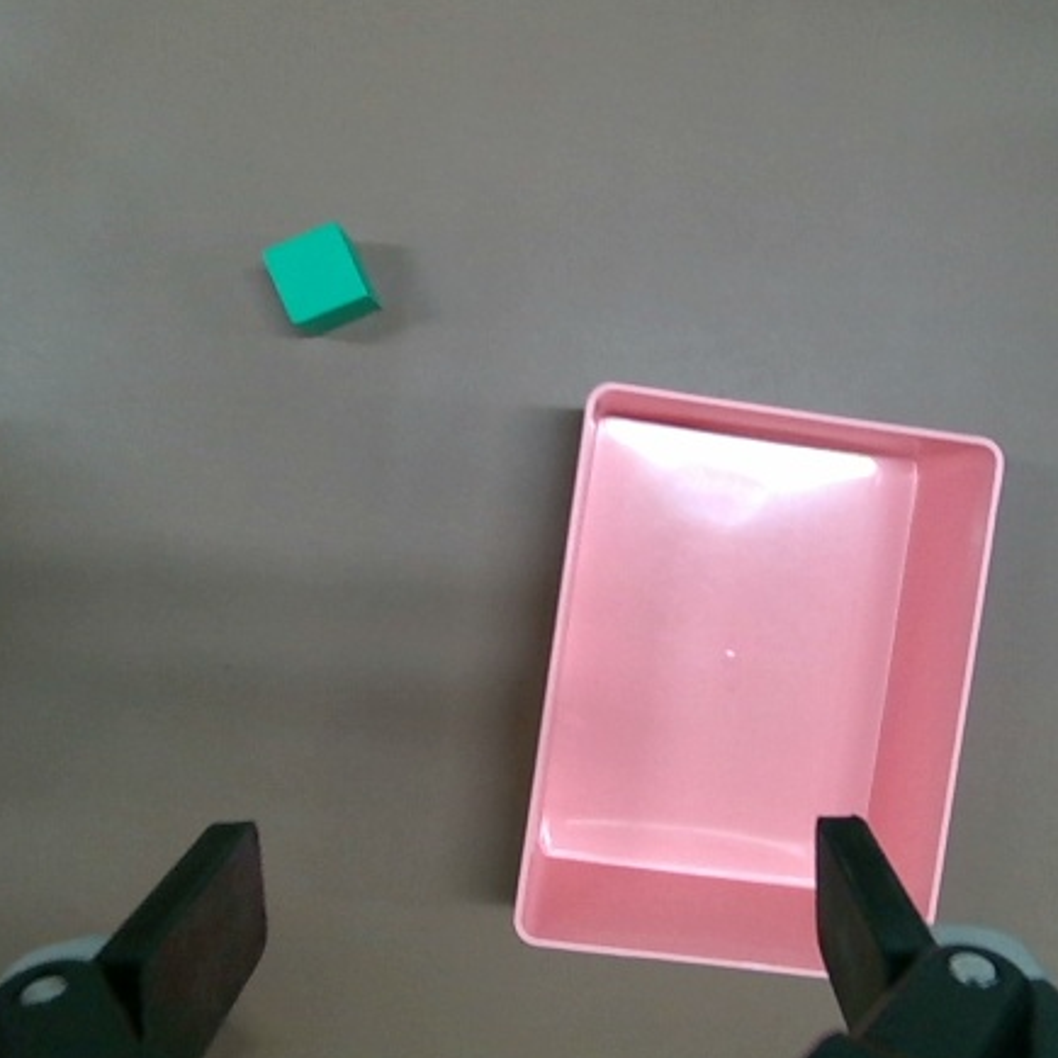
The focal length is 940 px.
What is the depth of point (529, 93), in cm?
61.3
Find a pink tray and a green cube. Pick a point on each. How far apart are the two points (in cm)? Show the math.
Pink tray: pixel (777, 565), depth ~ 62.7 cm
Green cube: pixel (317, 273), depth ~ 56.1 cm
Difference in the image plane ~ 33.8 cm
Depth difference = 62.7 - 56.1 = 6.6 cm
Straight-line distance = sqrt(difference in the image plane**2 + depth difference**2) = sqrt(33.8**2 + 6.6**2) = 34.4 cm
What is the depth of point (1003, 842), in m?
0.640
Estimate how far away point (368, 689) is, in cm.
61.9
